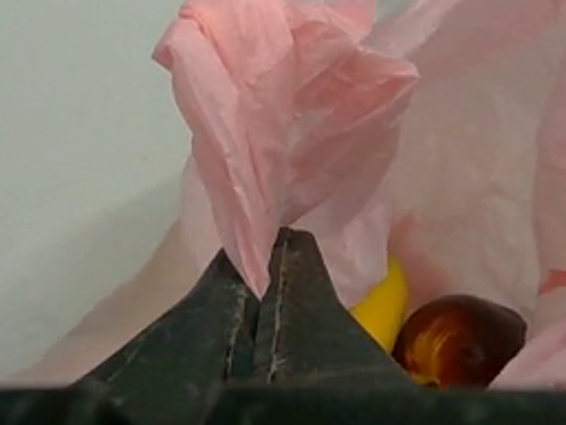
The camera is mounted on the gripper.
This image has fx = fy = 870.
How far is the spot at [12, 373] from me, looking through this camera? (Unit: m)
0.466 m.
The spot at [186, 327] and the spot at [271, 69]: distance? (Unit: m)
0.040 m.
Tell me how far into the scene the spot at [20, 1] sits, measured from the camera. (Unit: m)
0.604 m.
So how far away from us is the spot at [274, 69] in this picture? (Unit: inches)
4.8 in.
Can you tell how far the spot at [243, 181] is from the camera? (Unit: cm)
11.9 cm.
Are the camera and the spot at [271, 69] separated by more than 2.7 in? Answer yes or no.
Yes.
